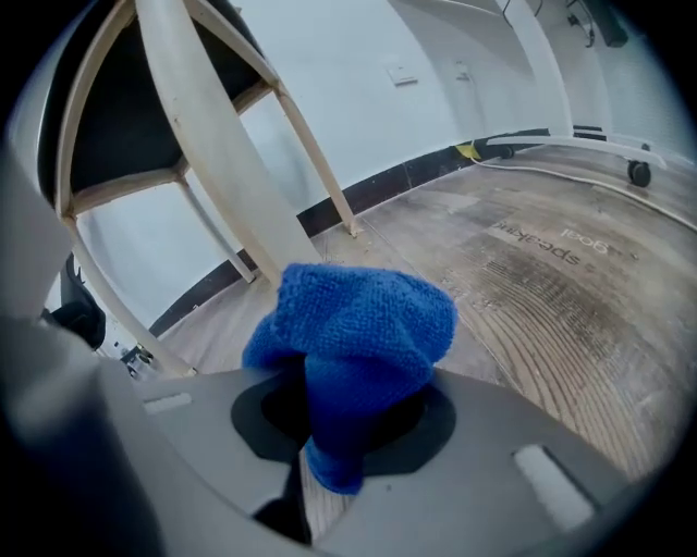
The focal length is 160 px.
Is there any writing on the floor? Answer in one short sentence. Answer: Yes, there are words printed on the floor.
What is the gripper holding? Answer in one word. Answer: Cloth
What's the range from the camera to the bunched blue cloth @ <354, 321>? Answer: 60 mm
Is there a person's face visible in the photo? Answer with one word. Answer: No
